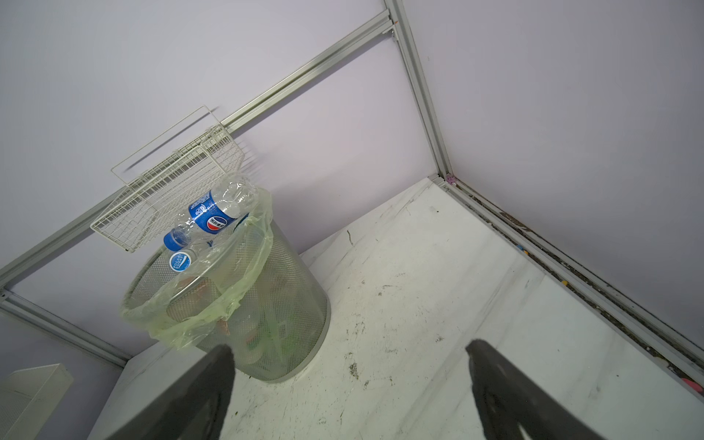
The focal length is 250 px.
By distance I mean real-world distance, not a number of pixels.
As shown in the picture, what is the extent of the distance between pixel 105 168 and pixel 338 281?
591 mm

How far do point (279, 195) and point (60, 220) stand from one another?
0.520m

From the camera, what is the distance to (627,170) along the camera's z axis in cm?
27.6

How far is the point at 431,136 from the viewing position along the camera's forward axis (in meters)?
0.678

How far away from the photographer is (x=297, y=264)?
484 mm

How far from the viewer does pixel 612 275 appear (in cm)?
36.9

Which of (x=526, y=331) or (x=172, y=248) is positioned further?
(x=172, y=248)

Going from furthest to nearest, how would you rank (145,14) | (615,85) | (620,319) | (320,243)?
(320,243)
(145,14)
(620,319)
(615,85)

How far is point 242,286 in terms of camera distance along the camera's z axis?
13.61 inches

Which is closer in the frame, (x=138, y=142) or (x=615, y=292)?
(x=615, y=292)

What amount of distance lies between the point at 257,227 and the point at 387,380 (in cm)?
30.5

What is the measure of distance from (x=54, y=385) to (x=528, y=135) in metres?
1.078

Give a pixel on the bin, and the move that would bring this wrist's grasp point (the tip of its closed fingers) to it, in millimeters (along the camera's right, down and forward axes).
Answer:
[278,316], offset (-119, 115, 328)

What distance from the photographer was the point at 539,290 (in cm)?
38.1

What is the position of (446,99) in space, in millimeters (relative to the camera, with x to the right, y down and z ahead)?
(221, -239, 556)

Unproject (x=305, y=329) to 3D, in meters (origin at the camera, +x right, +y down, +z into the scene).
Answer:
(-0.081, 0.205, 0.467)

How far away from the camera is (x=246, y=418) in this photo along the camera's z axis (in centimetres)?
46.4

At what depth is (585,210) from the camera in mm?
356
